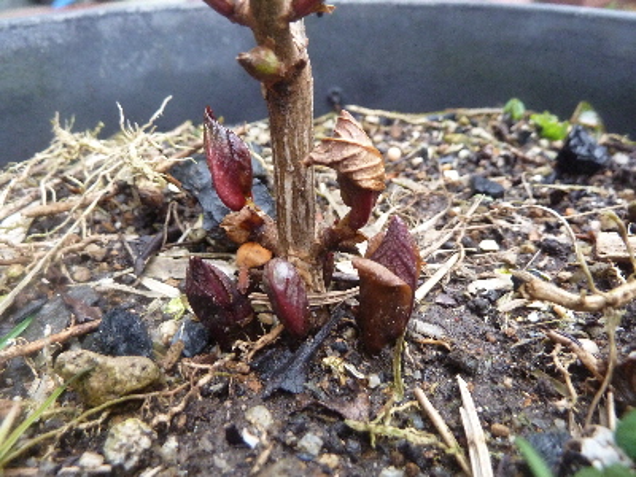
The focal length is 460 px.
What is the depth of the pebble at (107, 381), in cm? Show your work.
Edge pixels: (54, 366), (159, 379)
Real size ≈ 2.7 cm
Size in pixels = √((159 − 54)² + (379 − 366)²) = 106 px
Distance from the camera = focal length × real size / size in pixels = 460 × 2.7 / 106 = 11.7 cm
